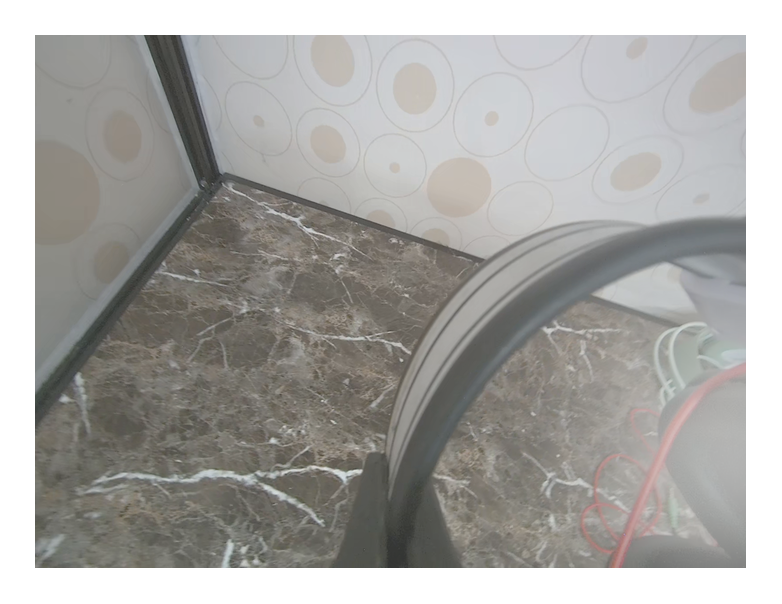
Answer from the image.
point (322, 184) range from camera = 54 cm
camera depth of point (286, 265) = 47 cm
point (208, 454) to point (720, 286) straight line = 41 cm
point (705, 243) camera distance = 6 cm
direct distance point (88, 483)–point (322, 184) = 47 cm
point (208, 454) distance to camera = 33 cm
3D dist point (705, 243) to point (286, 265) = 46 cm
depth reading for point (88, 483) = 29 cm
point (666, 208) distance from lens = 46 cm
